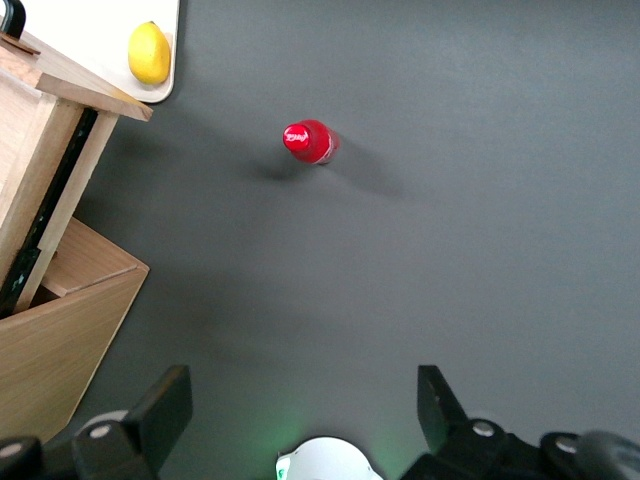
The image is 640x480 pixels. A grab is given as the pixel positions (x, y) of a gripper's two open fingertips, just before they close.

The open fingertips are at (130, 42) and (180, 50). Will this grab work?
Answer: Yes

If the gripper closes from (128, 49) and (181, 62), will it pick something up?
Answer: Yes

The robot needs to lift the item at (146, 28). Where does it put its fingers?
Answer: [[151, 87], [159, 22]]

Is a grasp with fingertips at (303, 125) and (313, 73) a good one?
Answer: No

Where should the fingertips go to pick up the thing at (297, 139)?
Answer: [[301, 165], [314, 116]]

